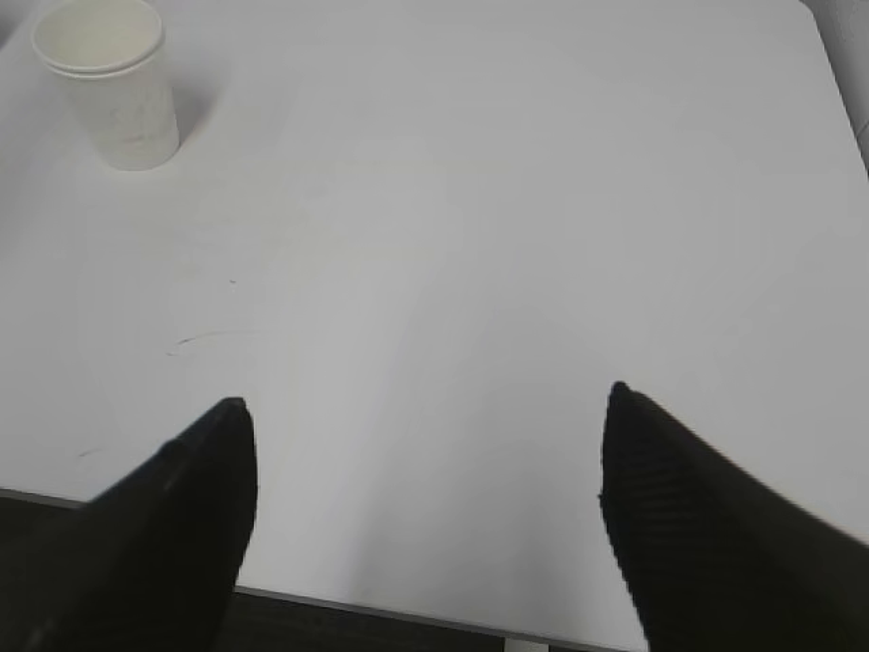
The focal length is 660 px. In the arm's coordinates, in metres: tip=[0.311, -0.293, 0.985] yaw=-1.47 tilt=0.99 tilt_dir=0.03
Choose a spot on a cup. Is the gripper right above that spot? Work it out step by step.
Cup: pixel (113, 84)
Where the gripper would land: (372, 615)
Gap right in the image ≈ -0.159 m
Gap up in the image ≈ 0.269 m
Image right, in the arm's axes = (cos(yaw), sin(yaw)) = (cos(-1.47), sin(-1.47)) = (0.101, -0.995)
Image up, in the arm's axes = (-sin(yaw), cos(yaw)) = (0.995, 0.101)
Move = gap right × image right + gap up × image up = -0.159 × (0.101, -0.995) + 0.269 × (0.995, 0.101) = (0.252, 0.185) m
Target = tip + move = (0.311, -0.293) + (0.252, 0.185) = (0.563, -0.108) m
Distance to move = √(0.252² + 0.185²) = 0.313 m
Lined up (within 0.02 m)? 0.313 ≥ 0.02, so no
